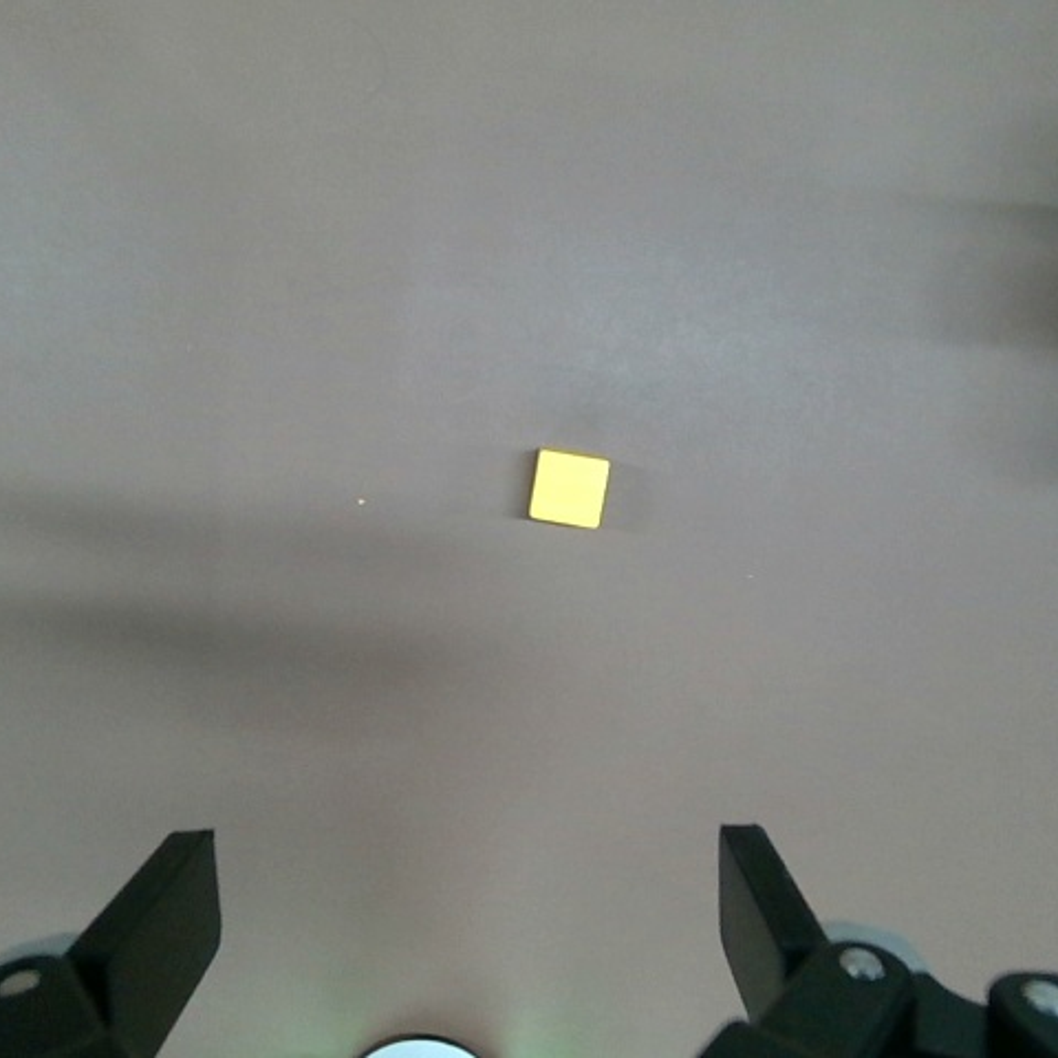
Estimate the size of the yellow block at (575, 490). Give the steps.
Actual size: about 5.1 cm
Edge pixels: (533, 483), (605, 495)
Apparent size = sqrt((605 - 533)^2 + (495 - 483)^2) = 73 px
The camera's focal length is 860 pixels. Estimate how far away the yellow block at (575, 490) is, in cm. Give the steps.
Depth = focal length * actual size / apparent size = 860 * 5.1 / 73 = 60.1 cm
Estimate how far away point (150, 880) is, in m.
0.129
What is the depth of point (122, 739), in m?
0.683
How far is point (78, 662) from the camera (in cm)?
67.5
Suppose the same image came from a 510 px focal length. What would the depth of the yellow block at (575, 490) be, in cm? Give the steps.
Depth = focal length * actual size / apparent size = 510 * 5.1 / 73 = 35.6 cm
